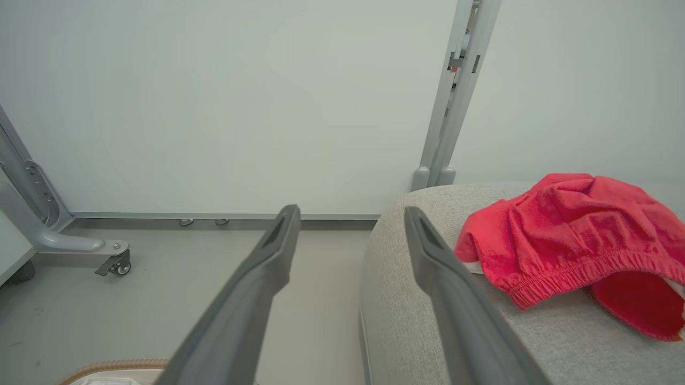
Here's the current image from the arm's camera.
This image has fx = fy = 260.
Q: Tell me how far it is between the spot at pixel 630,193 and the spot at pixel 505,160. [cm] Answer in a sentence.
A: Measured point to point, the spot at pixel 630,193 and the spot at pixel 505,160 are 49.4cm apart.
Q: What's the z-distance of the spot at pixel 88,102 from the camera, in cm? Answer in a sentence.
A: The spot at pixel 88,102 lies at roughly 53.5cm from the camera.
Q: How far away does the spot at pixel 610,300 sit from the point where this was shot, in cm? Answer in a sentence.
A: The spot at pixel 610,300 lies at roughly 20.1cm from the camera.
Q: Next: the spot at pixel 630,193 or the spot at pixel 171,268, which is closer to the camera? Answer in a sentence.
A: Of the spot at pixel 630,193 and the spot at pixel 171,268, nearest the camera position is the spot at pixel 630,193.
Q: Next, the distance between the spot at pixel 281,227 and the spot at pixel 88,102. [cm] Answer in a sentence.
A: The distance of the spot at pixel 281,227 from the spot at pixel 88,102 is about 70.9cm.
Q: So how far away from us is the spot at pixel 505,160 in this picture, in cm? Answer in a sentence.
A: The distance from the camera to the spot at pixel 505,160 comes out to 67.5cm.
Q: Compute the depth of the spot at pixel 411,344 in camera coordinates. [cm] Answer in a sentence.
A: From where the picture was taken, the spot at pixel 411,344 is about 25.3cm away.
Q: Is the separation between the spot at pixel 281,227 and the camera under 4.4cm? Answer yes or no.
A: No.
